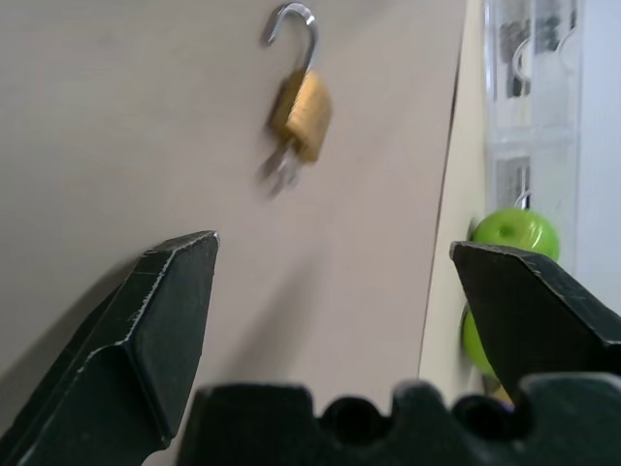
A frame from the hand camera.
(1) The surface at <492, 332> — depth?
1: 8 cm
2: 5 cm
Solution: 1
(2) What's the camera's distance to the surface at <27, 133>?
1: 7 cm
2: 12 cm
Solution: 1
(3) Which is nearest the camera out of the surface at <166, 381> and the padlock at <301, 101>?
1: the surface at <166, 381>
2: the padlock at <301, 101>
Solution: 1
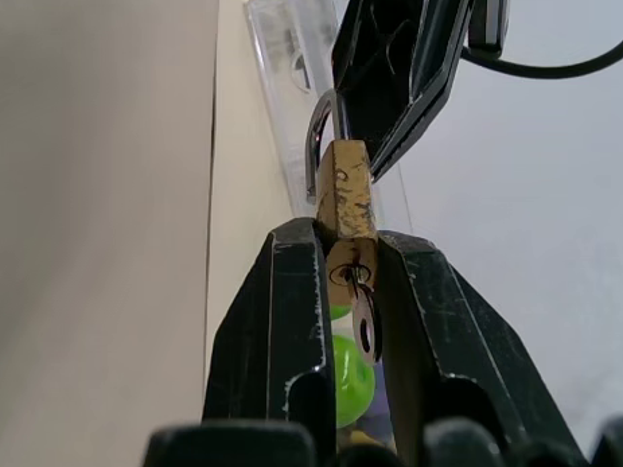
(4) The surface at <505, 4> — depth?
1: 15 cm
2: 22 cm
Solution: 1
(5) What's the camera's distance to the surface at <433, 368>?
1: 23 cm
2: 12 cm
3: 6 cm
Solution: 3
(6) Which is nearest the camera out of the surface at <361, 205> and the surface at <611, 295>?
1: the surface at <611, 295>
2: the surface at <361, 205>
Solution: 2
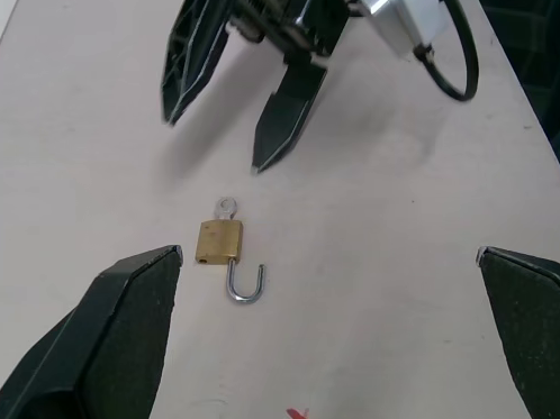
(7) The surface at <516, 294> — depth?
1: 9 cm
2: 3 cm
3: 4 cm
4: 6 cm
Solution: 1
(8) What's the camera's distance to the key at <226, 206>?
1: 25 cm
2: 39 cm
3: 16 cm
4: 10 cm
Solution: 1
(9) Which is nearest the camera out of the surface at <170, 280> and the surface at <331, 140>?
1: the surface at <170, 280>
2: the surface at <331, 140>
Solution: 1
